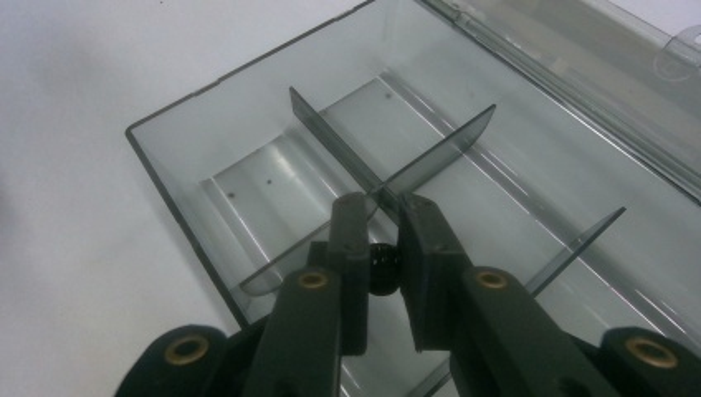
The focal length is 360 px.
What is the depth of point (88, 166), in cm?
16.8
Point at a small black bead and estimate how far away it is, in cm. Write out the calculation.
Position in the image: (382, 267)
Edges: (385, 243), (385, 295)
Size in the image = 295 - 243 = 52 px
Physical size ≈ 1.3 cm
Depth = focal length · physical size / size in the image = 360 · 1.3 / 52 = 9.0 cm
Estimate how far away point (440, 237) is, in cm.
7.8
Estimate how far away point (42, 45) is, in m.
0.20
